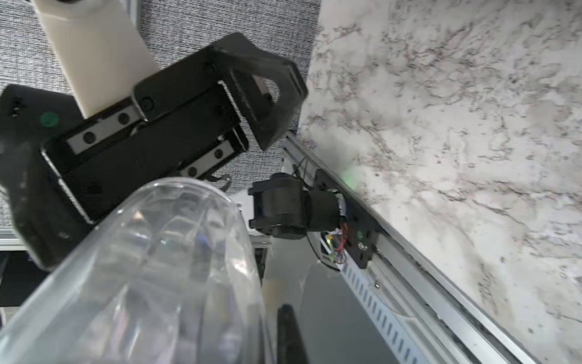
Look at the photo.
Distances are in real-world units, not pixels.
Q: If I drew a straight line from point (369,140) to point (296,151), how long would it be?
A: 27.5 cm
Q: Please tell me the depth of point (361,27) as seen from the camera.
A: 48.8 cm
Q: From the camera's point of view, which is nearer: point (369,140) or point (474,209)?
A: Point (474,209)
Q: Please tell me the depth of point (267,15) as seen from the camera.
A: 66.9 cm
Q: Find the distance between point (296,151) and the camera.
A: 72.2 cm
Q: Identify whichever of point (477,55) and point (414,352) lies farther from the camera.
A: Point (414,352)
